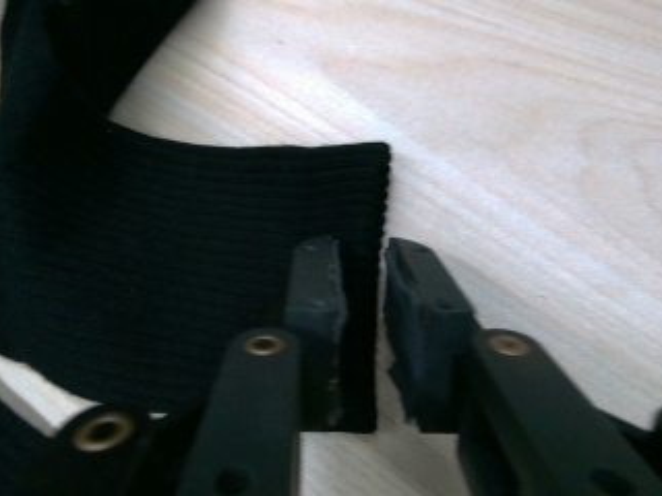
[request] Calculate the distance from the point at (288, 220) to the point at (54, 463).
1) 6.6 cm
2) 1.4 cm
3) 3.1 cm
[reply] 1
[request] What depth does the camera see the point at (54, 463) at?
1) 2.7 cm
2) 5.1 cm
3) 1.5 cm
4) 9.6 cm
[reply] 2
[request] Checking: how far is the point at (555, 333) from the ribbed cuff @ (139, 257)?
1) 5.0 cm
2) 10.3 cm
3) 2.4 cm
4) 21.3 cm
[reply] 2
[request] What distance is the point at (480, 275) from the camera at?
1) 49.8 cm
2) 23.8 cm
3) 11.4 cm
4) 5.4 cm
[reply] 3
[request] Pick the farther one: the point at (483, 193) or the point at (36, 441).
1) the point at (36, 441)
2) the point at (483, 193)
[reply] 2
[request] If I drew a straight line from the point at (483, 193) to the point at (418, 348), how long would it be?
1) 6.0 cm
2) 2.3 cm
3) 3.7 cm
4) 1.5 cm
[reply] 1
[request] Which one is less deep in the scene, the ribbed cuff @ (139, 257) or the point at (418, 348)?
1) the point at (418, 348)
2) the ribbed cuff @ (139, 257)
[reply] 1
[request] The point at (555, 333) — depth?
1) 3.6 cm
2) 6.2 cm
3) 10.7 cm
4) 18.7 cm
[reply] 3
